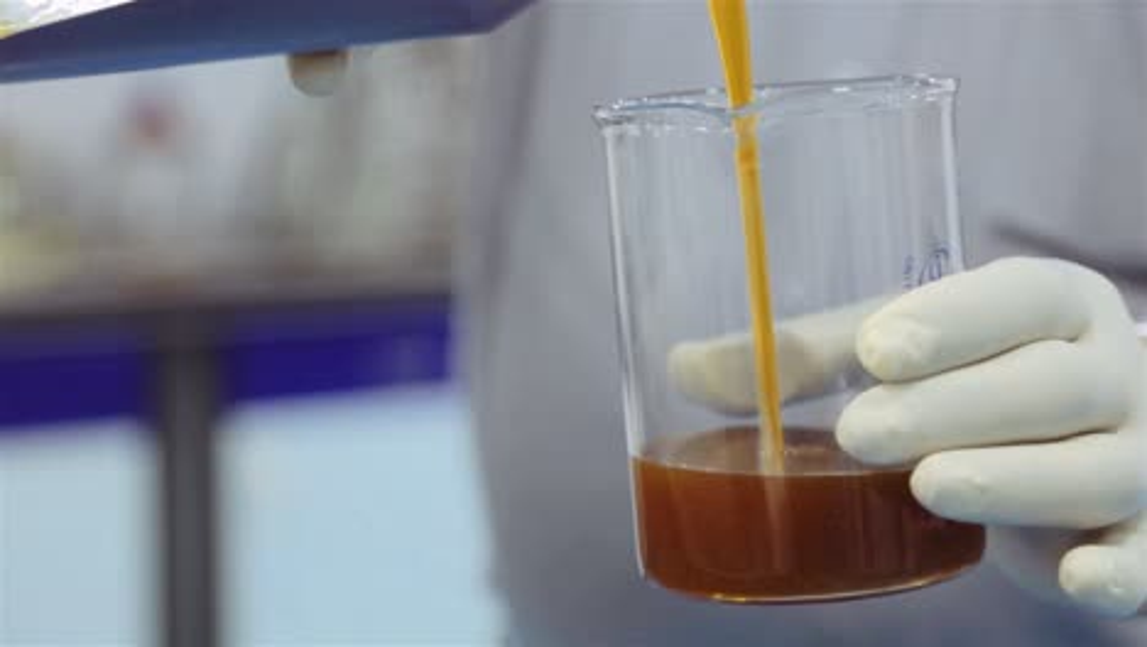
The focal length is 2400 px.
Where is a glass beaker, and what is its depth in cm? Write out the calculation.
Position in the image: (822, 292)
Endpoints: (768, 601), (783, 87)
Apparent span = sqrt((783 - 768)^2 + (601 - 87)^2) = 514 px
Actual span: about 11.9 cm
Distance from the camera = focal length * actual span / apparent span = 2400 * 11.9 / 514 = 55.6 cm
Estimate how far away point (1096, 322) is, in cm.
58.4
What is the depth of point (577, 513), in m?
0.757
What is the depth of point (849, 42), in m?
0.726
